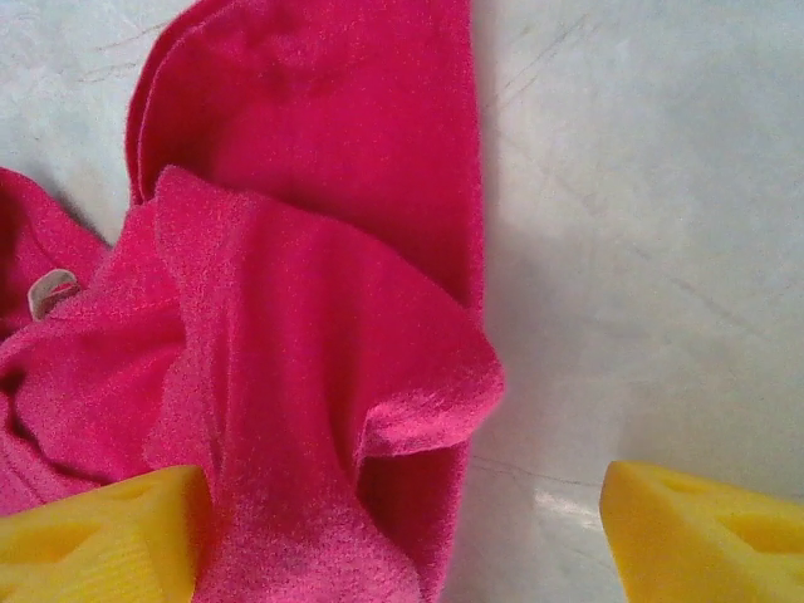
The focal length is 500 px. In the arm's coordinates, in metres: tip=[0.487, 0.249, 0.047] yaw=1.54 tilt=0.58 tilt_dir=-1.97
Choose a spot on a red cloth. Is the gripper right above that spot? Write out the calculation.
Red cloth: pixel (274, 333)
Where the gripper would land: (404, 489)
Gap right in the picture ≈ -0.019 m
Gap up in the picture ≈ 0.030 m
Picture right, in the arm's axes = (cos(yaw), sin(yaw)) = (cos(1.54), sin(1.54)) = (0.031, 1.000)
Picture up, in the arm's axes = (-sin(yaw), cos(yaw)) = (-1.000, 0.031)
Move = gap right * picture right + gap up * picture up = -0.019 * (0.031, 1.000) + 0.030 * (-1.000, 0.031) = (-0.031, -0.018) m
New position = tip + move = (0.487, 0.249) + (-0.031, -0.018) = (0.456, 0.231) m
Length of the move = sqrt((-0.031)^2 + (-0.018)^2) = 0.036 m
Lined up (within 0.02 m)? 0.036 >= 0.02, so no
